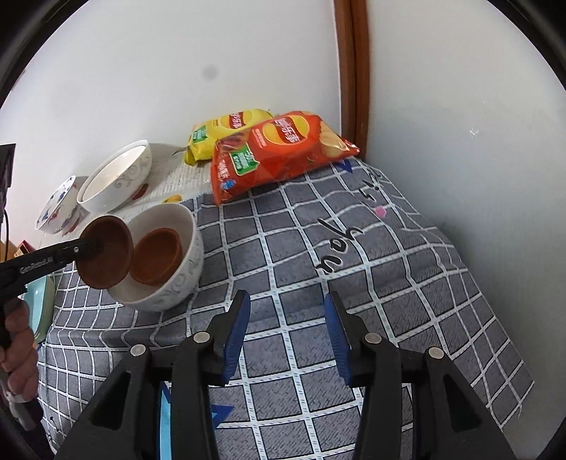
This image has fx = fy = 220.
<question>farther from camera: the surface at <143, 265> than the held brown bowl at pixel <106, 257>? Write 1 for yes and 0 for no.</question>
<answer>1</answer>
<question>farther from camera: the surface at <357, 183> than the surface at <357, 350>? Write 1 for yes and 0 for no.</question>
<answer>1</answer>
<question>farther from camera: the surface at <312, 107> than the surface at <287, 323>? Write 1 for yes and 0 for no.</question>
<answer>1</answer>
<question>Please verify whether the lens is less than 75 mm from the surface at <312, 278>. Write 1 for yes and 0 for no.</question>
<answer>0</answer>
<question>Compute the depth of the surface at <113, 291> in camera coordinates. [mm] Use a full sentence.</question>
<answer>Relative to the camera, the surface at <113, 291> sits at a depth of 161 mm.</answer>
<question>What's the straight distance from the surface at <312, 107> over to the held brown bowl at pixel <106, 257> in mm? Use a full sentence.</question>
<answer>The distance of the surface at <312, 107> from the held brown bowl at pixel <106, 257> is about 495 mm.</answer>
